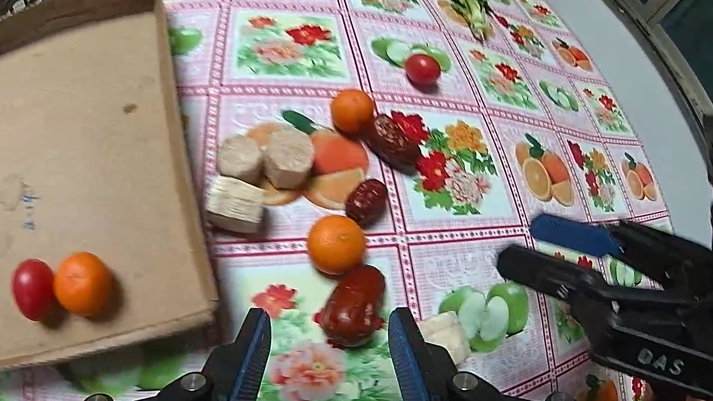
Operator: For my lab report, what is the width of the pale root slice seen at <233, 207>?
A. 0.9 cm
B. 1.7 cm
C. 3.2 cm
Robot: C
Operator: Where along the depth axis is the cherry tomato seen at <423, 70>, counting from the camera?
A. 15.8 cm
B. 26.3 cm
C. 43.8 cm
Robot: B
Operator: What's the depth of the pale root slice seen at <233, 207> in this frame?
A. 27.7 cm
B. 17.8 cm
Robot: B
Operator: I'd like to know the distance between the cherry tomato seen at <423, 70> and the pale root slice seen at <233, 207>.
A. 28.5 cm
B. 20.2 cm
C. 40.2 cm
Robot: B
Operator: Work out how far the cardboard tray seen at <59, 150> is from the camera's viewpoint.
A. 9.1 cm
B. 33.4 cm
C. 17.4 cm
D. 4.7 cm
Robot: C
